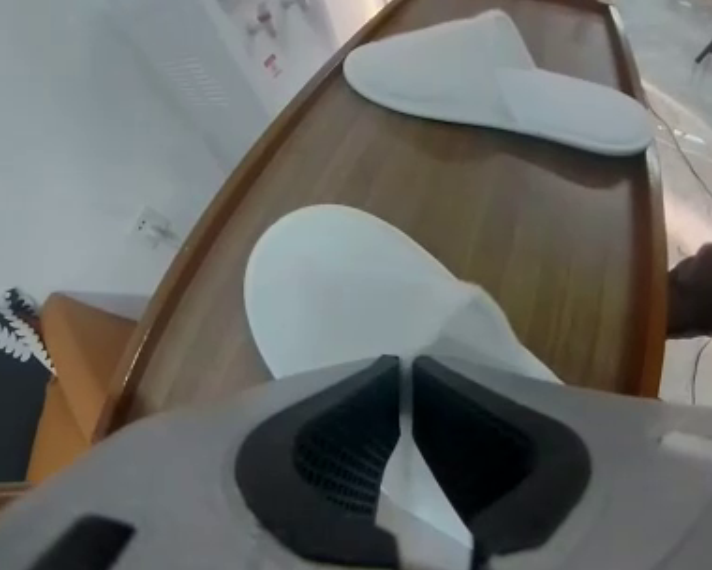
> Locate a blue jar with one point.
Blue jar not visible
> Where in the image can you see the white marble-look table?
Not in frame
